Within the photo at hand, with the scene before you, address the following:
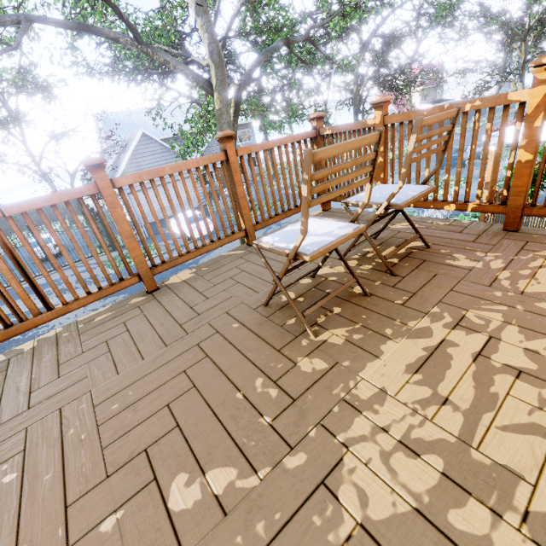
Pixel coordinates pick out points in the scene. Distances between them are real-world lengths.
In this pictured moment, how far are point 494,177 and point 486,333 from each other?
143 centimetres

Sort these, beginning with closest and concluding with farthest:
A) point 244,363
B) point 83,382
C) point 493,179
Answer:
point 244,363, point 83,382, point 493,179

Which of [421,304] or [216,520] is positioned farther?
[421,304]

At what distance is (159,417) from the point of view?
4.05ft

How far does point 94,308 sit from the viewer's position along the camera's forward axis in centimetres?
1143

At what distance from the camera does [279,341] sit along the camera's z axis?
1521 mm

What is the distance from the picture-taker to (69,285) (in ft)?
6.66

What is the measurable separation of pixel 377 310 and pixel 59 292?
2.22 m

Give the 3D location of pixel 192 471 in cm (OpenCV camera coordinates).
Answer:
(-30, 73, 100)

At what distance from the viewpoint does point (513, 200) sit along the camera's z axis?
201 cm

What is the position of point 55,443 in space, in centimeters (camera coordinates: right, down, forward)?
(-97, 76, 122)

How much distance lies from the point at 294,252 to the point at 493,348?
3.22ft

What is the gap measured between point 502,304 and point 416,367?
667 millimetres

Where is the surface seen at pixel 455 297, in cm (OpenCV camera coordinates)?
(104, 14, 156)

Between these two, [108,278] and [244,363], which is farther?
[108,278]

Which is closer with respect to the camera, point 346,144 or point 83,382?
point 346,144

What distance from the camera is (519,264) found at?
67.7 inches

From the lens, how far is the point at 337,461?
0.94 m

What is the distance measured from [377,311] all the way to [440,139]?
1.11 metres

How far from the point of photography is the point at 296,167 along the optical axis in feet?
10.0

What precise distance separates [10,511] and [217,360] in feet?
2.99

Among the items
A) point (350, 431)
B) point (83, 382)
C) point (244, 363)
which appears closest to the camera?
point (350, 431)

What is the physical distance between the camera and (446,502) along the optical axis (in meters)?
0.79
